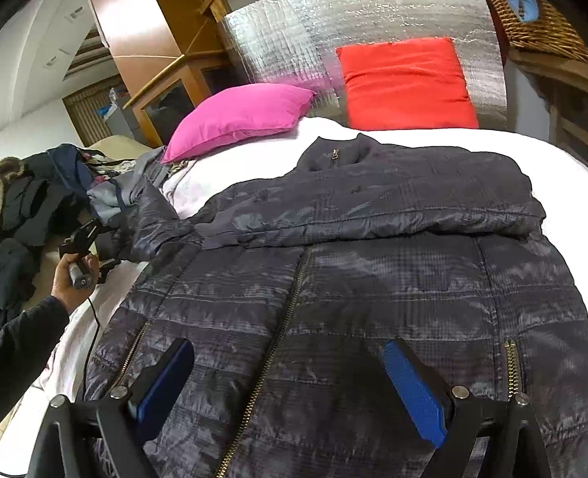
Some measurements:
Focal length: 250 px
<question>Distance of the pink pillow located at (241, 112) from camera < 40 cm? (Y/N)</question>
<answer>N</answer>
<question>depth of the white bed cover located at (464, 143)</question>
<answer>roughly 39.8 cm</answer>
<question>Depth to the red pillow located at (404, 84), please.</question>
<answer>roughly 56.4 cm</answer>
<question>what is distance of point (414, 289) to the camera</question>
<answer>roughly 16.7 cm</answer>
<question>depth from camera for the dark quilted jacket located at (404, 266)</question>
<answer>roughly 18.6 cm</answer>
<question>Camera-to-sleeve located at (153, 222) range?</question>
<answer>roughly 35.1 cm</answer>
